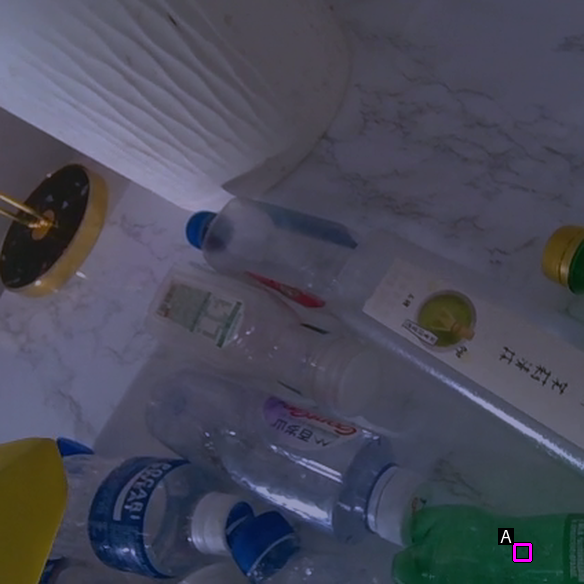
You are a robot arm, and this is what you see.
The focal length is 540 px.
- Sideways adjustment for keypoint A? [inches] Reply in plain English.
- That's 3 inches right.
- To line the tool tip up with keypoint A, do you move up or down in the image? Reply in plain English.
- Down.
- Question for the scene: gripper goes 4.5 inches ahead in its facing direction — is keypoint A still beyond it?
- no
